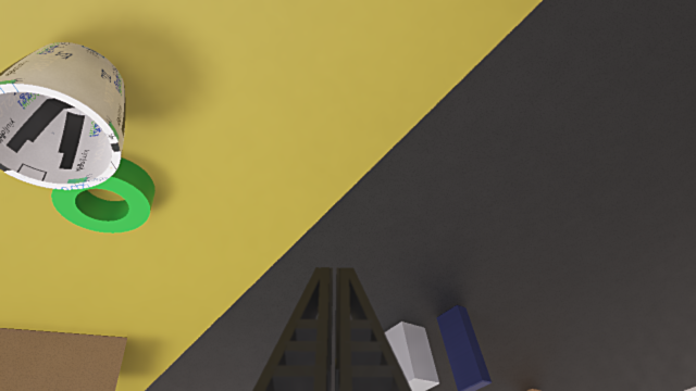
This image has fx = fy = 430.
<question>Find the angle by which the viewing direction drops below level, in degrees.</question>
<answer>about 43°</answer>
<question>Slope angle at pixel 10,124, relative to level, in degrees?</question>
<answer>about 81°</answer>
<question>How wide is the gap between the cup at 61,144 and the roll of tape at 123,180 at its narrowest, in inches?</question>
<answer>about 1.0 in</answer>
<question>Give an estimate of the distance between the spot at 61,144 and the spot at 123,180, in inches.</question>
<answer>about 1.7 in</answer>
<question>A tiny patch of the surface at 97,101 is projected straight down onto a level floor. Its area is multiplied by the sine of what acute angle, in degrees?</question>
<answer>about 5°</answer>
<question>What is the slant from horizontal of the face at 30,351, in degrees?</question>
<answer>about 90°</answer>
